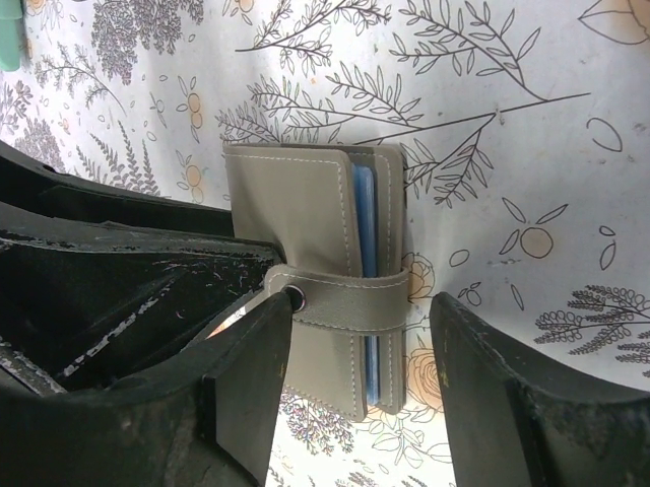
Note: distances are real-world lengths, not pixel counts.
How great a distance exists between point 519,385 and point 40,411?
64mm

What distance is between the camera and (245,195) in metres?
0.175

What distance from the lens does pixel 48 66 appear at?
1.059 feet

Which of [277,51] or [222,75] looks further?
[222,75]

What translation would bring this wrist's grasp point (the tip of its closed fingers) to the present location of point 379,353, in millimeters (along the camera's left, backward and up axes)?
(-8, -9, -20)

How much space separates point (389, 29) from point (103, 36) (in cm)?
19.7

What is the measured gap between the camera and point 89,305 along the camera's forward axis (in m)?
0.147

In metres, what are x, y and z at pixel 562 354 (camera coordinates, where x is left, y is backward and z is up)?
(-0.071, -0.125, -0.033)

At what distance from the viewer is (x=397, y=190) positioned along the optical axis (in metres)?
0.147

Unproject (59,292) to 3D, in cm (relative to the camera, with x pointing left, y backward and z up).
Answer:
(8.1, -14.1, -1.5)

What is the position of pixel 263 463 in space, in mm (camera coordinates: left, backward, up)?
(15, -111, -55)

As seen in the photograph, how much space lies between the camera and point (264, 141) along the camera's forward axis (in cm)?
19.0

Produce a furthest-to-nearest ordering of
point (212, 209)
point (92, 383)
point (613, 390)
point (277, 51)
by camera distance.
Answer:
point (212, 209) > point (277, 51) > point (92, 383) > point (613, 390)

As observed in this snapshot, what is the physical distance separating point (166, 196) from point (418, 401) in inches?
7.01

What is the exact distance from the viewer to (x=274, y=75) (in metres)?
0.177

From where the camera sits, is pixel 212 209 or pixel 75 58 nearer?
pixel 212 209

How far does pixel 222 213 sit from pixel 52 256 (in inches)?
2.79

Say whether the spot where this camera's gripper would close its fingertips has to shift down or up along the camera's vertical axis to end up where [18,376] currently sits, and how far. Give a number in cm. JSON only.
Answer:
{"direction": "down", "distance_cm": 1.8}

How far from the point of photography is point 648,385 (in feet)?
0.362

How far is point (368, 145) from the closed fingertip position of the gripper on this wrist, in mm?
55

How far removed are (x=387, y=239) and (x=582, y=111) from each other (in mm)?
69

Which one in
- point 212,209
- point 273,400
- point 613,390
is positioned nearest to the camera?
point 613,390

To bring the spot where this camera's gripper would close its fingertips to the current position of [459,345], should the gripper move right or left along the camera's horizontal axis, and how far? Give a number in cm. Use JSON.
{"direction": "right", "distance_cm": 2.0}

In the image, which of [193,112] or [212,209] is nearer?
[212,209]

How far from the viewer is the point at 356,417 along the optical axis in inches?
6.55

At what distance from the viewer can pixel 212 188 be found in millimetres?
224

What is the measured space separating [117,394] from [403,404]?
128mm
